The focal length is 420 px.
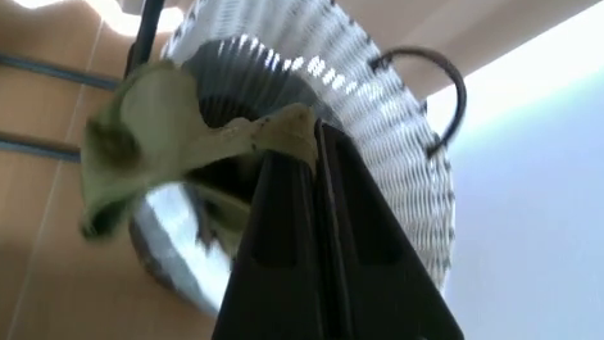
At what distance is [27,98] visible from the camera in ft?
2.161

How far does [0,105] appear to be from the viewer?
638mm

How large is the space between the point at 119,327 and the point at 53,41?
505 millimetres

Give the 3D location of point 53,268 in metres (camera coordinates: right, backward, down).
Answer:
(-0.392, -0.635, 0.156)

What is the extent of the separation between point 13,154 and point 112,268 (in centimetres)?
24.3

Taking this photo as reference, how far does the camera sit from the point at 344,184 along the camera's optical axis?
10.1cm

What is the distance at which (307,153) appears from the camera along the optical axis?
0.343 feet

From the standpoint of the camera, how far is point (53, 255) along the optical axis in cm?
63.8

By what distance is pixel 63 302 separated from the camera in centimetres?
63.7

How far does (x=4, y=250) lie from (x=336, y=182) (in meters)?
0.696

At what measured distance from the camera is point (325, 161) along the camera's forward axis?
0.340 ft

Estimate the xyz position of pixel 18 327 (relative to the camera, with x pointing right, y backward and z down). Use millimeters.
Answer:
(-425, -602, 237)

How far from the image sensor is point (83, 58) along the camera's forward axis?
2.333 feet

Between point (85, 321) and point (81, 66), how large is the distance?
1.420ft

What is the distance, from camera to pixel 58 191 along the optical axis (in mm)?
657

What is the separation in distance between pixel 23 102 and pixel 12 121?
38 mm

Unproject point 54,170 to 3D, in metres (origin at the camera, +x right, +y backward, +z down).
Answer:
(-0.409, -0.660, 0.000)
